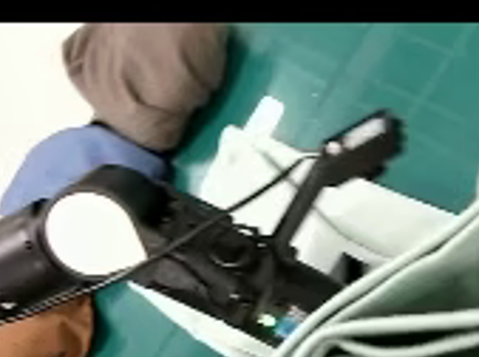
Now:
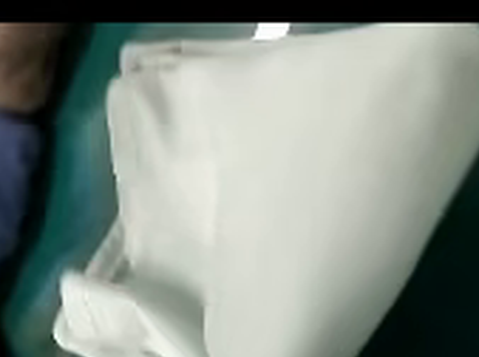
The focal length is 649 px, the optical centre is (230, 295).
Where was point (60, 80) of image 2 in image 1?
[198, 126]
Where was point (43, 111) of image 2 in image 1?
[178, 145]
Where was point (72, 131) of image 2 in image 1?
[199, 162]
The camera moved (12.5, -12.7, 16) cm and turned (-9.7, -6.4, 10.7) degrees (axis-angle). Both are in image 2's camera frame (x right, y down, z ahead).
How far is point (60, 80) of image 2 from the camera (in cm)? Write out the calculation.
Same point in image 1: (198, 126)
Lens distortion: small
Without the rotation = (198, 126) rotated by (9.7, 6.4, -10.7) degrees = (227, 6)
Parallax in x = 227 - 60 = 167 px
Pixels from centre = 227 - 230 = -3 px
Depth = (focal length · move right - pixels from centre · move ahead) / parallax = (649 · 12.5 - (-3) · 16) / 167 = (8112.5 - (-48)) / 167 = 8160.5 / 167 = 48.9 cm
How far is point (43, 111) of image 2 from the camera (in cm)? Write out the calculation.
Same point in image 1: (178, 145)
Lens distortion: small
Without the rotation = (178, 145) rotated by (9.7, 6.4, -10.7) degrees = (211, 31)
Parallax in x = 211 - 43 = 168 px
Pixels from centre = 211 - 230 = -19 px
Depth = (focal length · move right - pixels from centre · move ahead) / parallax = (649 · 12.5 - (-19) · 16) / 168 = (8112.5 - (-304)) / 168 = 8416.5 / 168 = 50.1 cm
